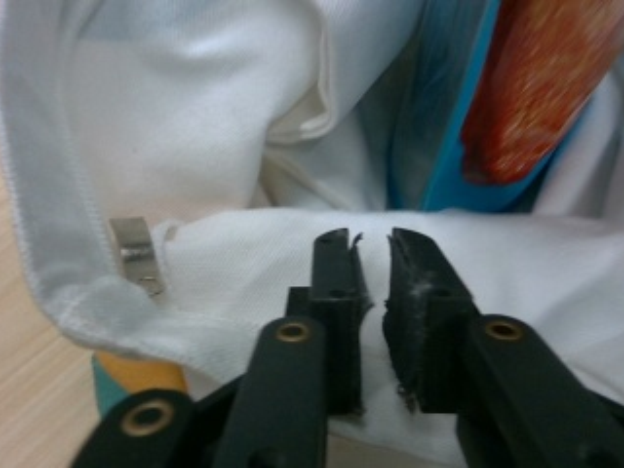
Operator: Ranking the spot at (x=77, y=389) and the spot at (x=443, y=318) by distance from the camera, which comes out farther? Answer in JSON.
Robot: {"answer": "spot at (x=77, y=389)"}
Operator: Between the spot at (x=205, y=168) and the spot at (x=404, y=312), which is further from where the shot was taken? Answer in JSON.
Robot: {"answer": "spot at (x=205, y=168)"}
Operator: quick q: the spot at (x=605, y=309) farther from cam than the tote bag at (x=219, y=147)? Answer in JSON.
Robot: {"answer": false}
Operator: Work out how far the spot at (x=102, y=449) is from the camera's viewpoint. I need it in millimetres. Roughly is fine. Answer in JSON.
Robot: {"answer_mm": 54}
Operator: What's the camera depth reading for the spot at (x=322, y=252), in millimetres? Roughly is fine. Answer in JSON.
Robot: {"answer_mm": 91}
